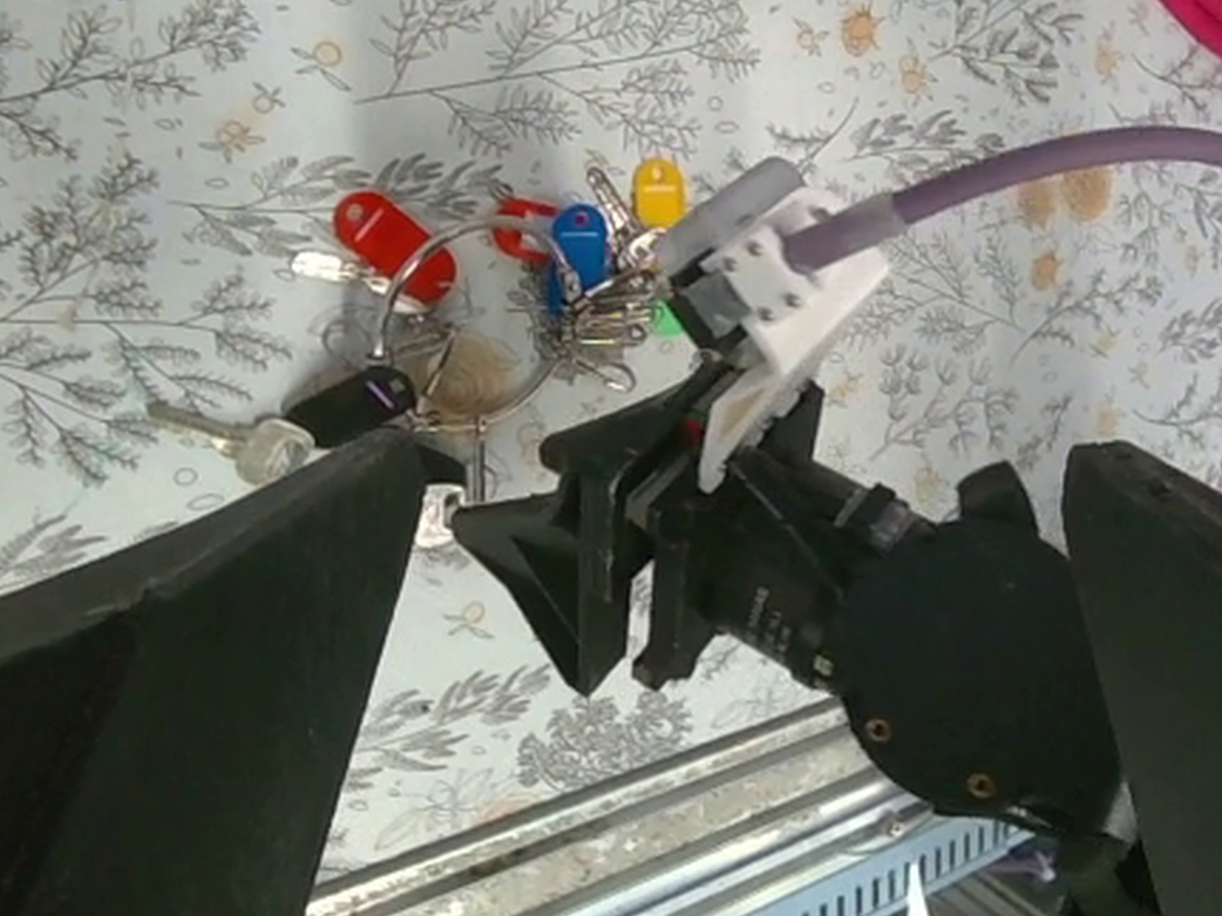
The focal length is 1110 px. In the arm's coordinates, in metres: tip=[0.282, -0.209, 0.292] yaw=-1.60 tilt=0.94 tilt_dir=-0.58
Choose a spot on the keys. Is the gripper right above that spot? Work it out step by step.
Keys: at (582, 245)
Going straight down, the gripper lands at: (270, 296)
Gap right in the image ≈ 0.112 m
Gap up in the image ≈ 0.015 m
Image right, in the arm's axes = (cos(yaw), sin(yaw)) = (cos(-1.60), sin(-1.60)) = (-0.029, -1.000)
Image up, in the arm's axes = (-sin(yaw), cos(yaw)) = (1.000, -0.029)
Move = gap right × image right + gap up × image up = 0.112 × (-0.029, -1.000) + 0.015 × (1.000, -0.029) = (0.012, -0.112) m
New position = tip + move = (0.282, -0.209) + (0.012, -0.112) = (0.294, -0.321) m
Length of the move = √(0.012² + (-0.112)²) = 0.113 m
Lined up (within 0.02 m)? 0.113 ≥ 0.02, so no
